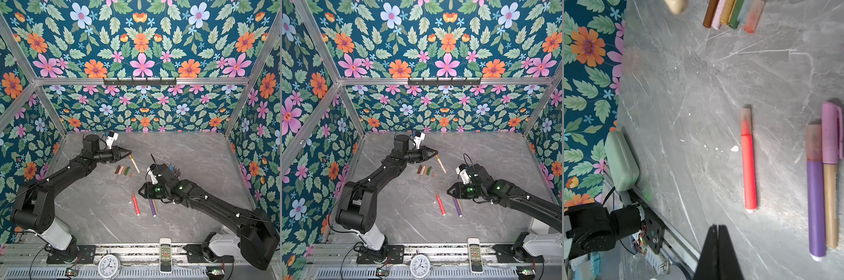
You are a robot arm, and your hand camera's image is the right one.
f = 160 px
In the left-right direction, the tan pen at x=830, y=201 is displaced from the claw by 11.6 cm right.
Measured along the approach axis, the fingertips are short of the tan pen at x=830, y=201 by 5.8 cm.
